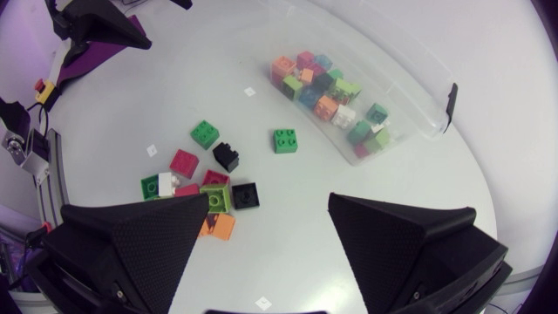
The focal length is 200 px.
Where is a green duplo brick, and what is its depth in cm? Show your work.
Pixel: (204, 134)
Endpoints: (197, 142), (213, 126)
Apparent size = √((213 − 197)² + (142 − 126)²) = 23 px
Actual size ≈ 3.4 cm
Distance from the camera = focal length × actual size ÷ apparent size = 200 × 3.4 ÷ 23 = 29.6 cm
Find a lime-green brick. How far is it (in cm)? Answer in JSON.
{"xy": [215, 190], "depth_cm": 22.7}
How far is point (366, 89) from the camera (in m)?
0.192
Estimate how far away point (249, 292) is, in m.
0.211
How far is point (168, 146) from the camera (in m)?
0.287
